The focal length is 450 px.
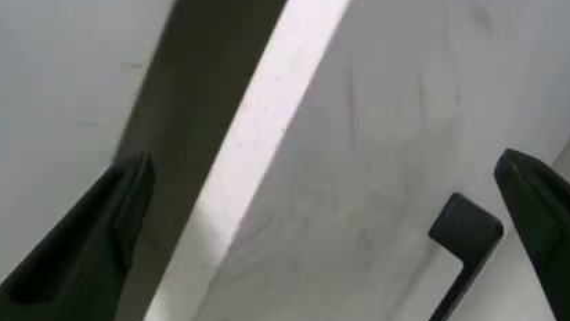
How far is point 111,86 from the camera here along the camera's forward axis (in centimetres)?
13.0

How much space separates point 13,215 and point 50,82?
0.040m

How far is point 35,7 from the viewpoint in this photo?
0.367 ft

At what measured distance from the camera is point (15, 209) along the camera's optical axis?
130 millimetres

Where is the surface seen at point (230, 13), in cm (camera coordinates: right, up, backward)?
(-1.6, 4.3, -13.9)

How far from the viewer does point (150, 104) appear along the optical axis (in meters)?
0.137

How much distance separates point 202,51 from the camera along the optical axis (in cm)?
13.9

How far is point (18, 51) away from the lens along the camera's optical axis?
114 mm

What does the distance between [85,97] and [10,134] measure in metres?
0.021

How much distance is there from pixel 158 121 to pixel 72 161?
2.7cm

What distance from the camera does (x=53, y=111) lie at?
0.124 meters

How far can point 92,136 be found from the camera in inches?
5.22

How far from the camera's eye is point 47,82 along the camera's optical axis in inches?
4.73

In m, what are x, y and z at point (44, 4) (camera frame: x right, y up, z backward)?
(-0.057, 0.037, -0.113)

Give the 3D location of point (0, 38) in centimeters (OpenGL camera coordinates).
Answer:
(-6.7, 2.9, -11.1)
